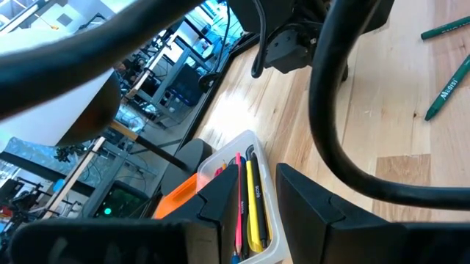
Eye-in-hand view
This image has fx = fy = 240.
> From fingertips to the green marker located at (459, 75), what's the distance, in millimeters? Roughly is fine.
Close to 263 mm.
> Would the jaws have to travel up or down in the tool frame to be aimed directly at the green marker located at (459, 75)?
It's up.
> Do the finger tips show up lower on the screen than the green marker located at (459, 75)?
Yes.
